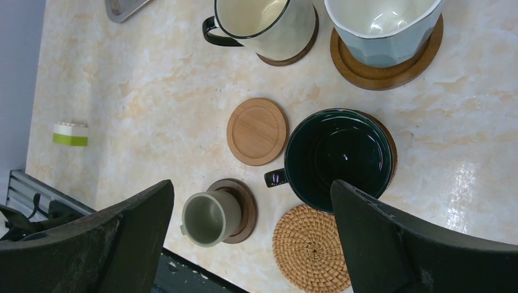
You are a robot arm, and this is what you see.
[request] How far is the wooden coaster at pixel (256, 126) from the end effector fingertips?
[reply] Roughly 20.8 cm.
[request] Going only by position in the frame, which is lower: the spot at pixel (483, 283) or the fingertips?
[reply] The spot at pixel (483, 283).
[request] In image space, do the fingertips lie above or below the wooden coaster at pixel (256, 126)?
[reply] Below.
